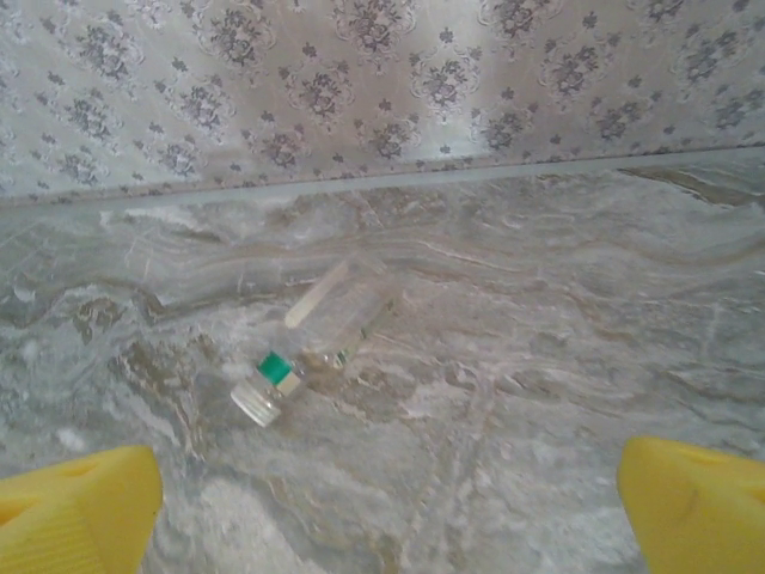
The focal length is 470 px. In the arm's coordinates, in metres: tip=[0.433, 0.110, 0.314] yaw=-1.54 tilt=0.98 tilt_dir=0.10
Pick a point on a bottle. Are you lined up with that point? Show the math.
Bottle: at (325, 328)
Spot straight below the gripper: (432, 535)
Error right in the image ≈ -0.080 m
Error up in the image ≈ 0.161 m
Image right, in the arm's axes = (cos(yaw), sin(yaw)) = (cos(-1.54), sin(-1.54)) = (0.031, -1.000)
Image up, in the arm's axes = (-sin(yaw), cos(yaw)) = (1.000, 0.031)
Move = error right × image right + error up × image up = -0.080 × (0.031, -1.000) + 0.161 × (1.000, 0.031) = (0.159, 0.085) m
Target = tip + move = (0.433, 0.110) + (0.159, 0.085) = (0.592, 0.195) m
Distance to move = √(0.159² + 0.085²) = 0.180 m
Lined up (within 0.02 m)? 0.180 ≥ 0.02, so no
